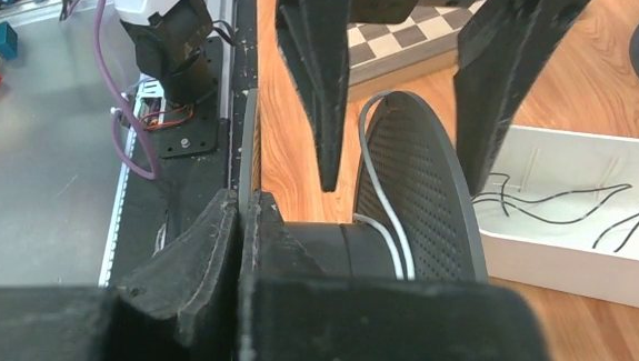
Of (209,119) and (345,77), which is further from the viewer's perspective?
(209,119)

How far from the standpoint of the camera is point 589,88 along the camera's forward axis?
511 mm

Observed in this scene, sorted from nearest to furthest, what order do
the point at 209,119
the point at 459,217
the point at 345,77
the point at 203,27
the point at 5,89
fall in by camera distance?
1. the point at 459,217
2. the point at 345,77
3. the point at 203,27
4. the point at 209,119
5. the point at 5,89

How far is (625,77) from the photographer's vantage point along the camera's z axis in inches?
20.12

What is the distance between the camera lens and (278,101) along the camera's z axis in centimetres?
56.4

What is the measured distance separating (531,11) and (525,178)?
0.993 ft

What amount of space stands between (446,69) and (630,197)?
0.713ft

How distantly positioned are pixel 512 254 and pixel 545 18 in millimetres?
241

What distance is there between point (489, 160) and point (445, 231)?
0.186ft

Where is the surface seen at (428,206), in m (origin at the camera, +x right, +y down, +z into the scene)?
(0.036, 0.008, 0.169)

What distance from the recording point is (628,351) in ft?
1.247

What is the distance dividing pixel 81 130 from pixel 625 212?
0.589 metres

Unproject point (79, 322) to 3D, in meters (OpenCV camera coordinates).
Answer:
(-0.017, 0.010, 0.032)

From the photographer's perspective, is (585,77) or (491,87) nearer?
(491,87)

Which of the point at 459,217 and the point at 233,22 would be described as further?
the point at 233,22

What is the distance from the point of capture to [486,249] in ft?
1.232

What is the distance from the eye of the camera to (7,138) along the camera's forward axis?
600 millimetres

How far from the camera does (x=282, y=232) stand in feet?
0.357

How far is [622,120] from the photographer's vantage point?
0.485 m

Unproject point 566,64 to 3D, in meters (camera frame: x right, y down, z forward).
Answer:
(0.258, -0.123, 0.530)

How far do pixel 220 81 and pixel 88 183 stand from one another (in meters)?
0.204

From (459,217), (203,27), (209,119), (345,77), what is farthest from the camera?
(209,119)

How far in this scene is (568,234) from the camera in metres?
0.429
